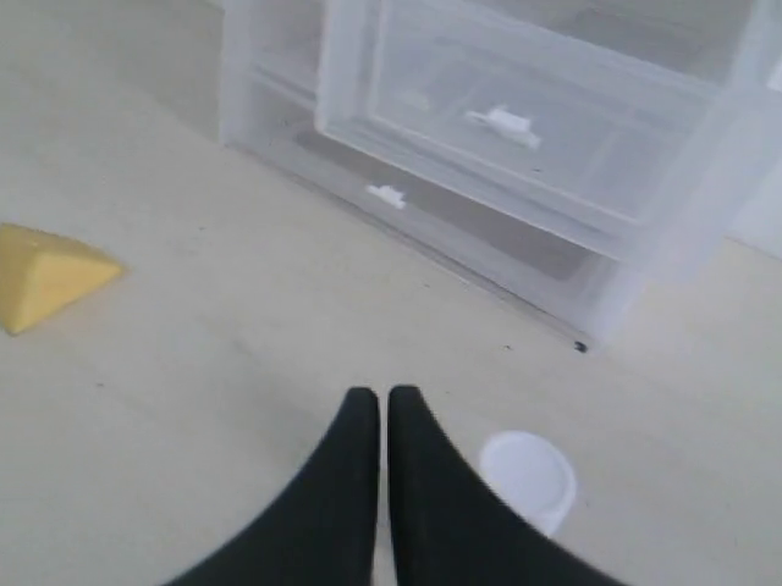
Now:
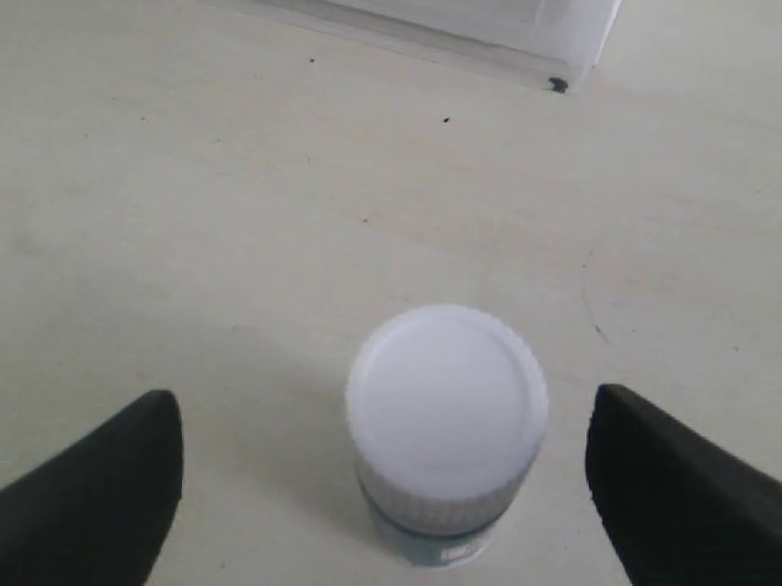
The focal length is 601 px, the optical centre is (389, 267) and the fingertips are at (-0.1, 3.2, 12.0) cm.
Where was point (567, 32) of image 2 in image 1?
[592, 317]
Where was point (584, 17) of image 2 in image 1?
[605, 313]
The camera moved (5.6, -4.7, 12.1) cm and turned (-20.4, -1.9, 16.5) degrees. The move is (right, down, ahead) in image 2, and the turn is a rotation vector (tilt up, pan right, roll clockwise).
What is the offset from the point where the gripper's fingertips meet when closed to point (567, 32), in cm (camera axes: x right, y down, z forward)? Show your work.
In image 1: (592, 317)
Lens distortion: small
Corrected for the turn = (592, 317) rotated by (20.4, 1.9, -16.5) degrees = (600, 33)
Shift in x = 600 - 567 = 33 px
Pixels from centre = 600 - 389 = 211 px
Depth = (focal length * move right - pixels from centre * move ahead) / shift = (601 * 5.6 - 211 * 12.1) / 33 = (3365.6 - 2553.1) / 33 = 812.5 / 33 = 24.6 cm
Right of the camera = (x - centre x) * depth / focal length = (567 - 389) * 24.6 / 601 = 7.3 cm
Down from the camera = (y - centre y) * depth / focal length = (32 - 267) * 24.6 / 601 = -9.6 cm
Offset = (right, down, depth) - fingertips = (7.3, -9.6, 24.6) - (-0.1, 3.2, 12.0) = (7.4, -12.8, 12.6) cm
If I closed now, would that point be between the fingertips? no
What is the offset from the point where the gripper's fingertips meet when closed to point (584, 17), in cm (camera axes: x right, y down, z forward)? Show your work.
In image 1: (605, 313)
Lens distortion: small
Corrected for the turn = (605, 313) rotated by (20.4, 1.9, -16.5) degrees = (613, 24)
Shift in x = 613 - 584 = 29 px
Pixels from centre = 613 - 389 = 224 px
Depth = (focal length * move right - pixels from centre * move ahead) / shift = (601 * 5.6 - 224 * 12.1) / 29 = (3365.6 - 2710.4) / 29 = 655.2 / 29 = 22.6 cm
Right of the camera = (x - centre x) * depth / focal length = (584 - 389) * 22.6 / 601 = 7.3 cm
Down from the camera = (y - centre y) * depth / focal length = (17 - 267) * 22.6 / 601 = -9.4 cm
Offset = (right, down, depth) - fingertips = (7.3, -9.4, 22.6) - (-0.1, 3.2, 12.0) = (7.4, -12.6, 10.6) cm
If I closed now, would that point be between the fingertips? no
